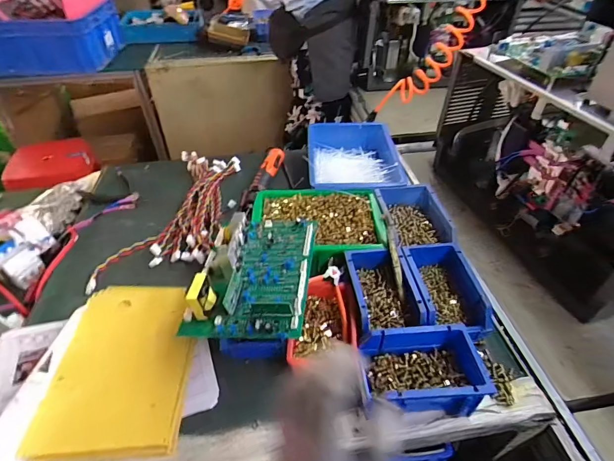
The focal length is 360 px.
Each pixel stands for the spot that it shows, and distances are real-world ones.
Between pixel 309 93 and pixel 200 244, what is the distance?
0.839m

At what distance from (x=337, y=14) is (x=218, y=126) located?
30.69 inches

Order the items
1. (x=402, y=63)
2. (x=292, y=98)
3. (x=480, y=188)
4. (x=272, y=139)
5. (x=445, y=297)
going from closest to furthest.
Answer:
(x=445, y=297)
(x=480, y=188)
(x=402, y=63)
(x=292, y=98)
(x=272, y=139)

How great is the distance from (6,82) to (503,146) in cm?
191.3

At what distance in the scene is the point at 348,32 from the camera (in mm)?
1275

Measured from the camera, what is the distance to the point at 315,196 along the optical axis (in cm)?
75.5

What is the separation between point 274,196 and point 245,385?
0.376 meters

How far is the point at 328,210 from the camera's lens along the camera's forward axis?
2.402ft

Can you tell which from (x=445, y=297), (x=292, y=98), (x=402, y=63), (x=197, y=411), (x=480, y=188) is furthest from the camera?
(x=292, y=98)

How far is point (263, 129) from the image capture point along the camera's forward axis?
1.756m

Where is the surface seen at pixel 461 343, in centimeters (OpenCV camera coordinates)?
(21.1, 15.4, 49.8)

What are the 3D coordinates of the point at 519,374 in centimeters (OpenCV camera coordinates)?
(31.4, 21.2, 53.9)

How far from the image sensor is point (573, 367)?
0.573 meters

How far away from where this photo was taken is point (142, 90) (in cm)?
160.1

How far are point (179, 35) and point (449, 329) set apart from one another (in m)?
1.824

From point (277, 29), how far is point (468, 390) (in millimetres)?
1321

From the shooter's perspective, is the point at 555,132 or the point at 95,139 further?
the point at 95,139

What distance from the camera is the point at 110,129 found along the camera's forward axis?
6.296ft

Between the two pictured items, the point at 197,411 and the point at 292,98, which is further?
the point at 292,98

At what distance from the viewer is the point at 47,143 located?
1.790 metres

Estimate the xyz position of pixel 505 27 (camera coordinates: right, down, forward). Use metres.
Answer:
(0.666, -0.679, 1.218)

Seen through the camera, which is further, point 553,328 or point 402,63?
point 402,63

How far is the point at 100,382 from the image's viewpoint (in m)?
0.518
